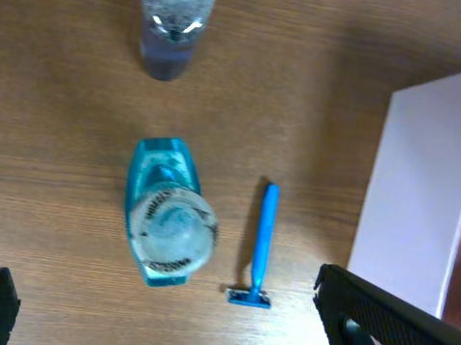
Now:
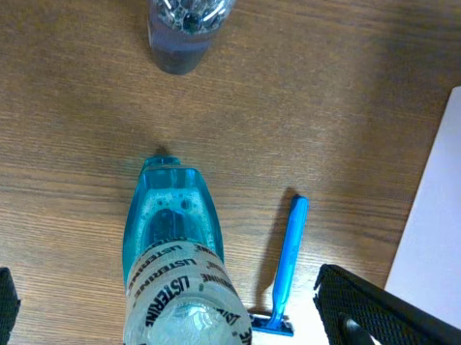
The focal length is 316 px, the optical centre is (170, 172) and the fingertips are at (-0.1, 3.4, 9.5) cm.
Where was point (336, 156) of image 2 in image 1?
[301, 149]
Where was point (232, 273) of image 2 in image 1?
[217, 254]
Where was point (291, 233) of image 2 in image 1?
[265, 216]
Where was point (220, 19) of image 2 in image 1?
[197, 32]
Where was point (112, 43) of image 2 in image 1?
[110, 56]
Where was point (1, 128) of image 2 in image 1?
[13, 126]
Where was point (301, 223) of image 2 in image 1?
[274, 208]
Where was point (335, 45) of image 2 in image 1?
[296, 58]
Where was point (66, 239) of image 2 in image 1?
[68, 223]
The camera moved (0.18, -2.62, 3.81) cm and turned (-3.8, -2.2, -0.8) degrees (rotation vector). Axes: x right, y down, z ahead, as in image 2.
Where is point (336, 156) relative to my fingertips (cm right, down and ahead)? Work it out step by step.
Match in image 1: (301, 149)
Lens distortion: small
With the camera's turn undone = (301, 149) rotated by (3.8, 2.2, 0.8) degrees = (317, 129)
Shift in y = 129 - 156 = -27 px
Pixels from centre = 129 - 172 = -43 px
Depth = (focal length · move down - pixels from centre · move ahead) / shift = (316 · (-2.62) - (-43) · 3.81) / (-27) = (-827.92 - (-163.83)) / (-27) = -664.09 / (-27) = 24.6 cm
Right of the camera = (x - centre x) · depth / focal length = (336 - 170) · 24.6 / 316 = 12.9 cm
Down from the camera = (y - centre y) · depth / focal length = (156 - 172) · 24.6 / 316 = -1.2 cm
From the fingertips = (right, down, depth) - fingertips = (12.9, -1.2, 24.6) - (-0.1, 3.4, 9.5) = (13.0, -4.6, 15.1) cm
Between the fingers? no
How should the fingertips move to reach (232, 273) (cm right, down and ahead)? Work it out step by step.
Match in image 1: (217, 254)
Lens distortion: small
With the camera's turn undone = (217, 254) rotated by (3.8, 2.2, 0.8) degrees = (228, 233)
Shift in y = 233 - 273 = -40 px
Pixels from centre = 233 - 172 = 61 px
Depth = (focal length · move down - pixels from centre · move ahead) / shift = (316 · (-2.62) - 61 · 3.81) / (-40) = (-827.92 - 232.41) / (-40) = -1060.33 / (-40) = 26.5 cm
Right of the camera = (x - centre x) · depth / focal length = (232 - 170) · 26.5 / 316 = 5.2 cm
Down from the camera = (y - centre y) · depth / focal length = (273 - 172) · 26.5 / 316 = 8.5 cm
From the fingertips = (right, down, depth) - fingertips = (5.2, 8.5, 26.5) - (-0.1, 3.4, 9.5) = (5.3, 5.1, 17.0) cm
Between the fingers? no
